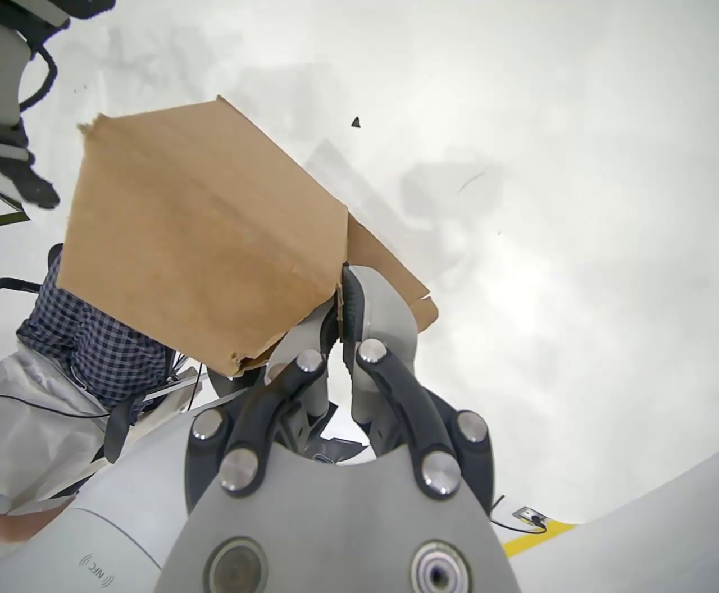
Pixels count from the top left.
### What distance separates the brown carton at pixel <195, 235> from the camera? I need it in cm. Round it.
8

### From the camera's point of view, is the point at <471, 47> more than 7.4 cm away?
yes

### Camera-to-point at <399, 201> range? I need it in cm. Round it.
22

